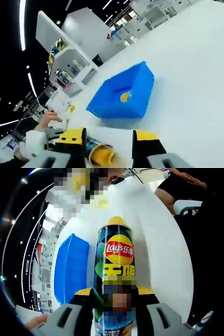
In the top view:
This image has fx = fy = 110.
- Say how much deeper the spot at pixel (103, 6) sits than the table @ (192, 58). Reply in plain English.
- By about 157.2 in.
- Say how much deeper the spot at pixel (64, 41) sits than the spot at pixel (139, 135). Reply in plain English.
- By about 44.7 in.
- Say how much deeper the spot at pixel (154, 7) sits than the spot at pixel (191, 107). Reply in plain English.
- By about 55.1 in.
- Say how much deeper the spot at pixel (30, 76) sits than the spot at pixel (101, 158). Reply in plain English.
- By about 145.0 in.
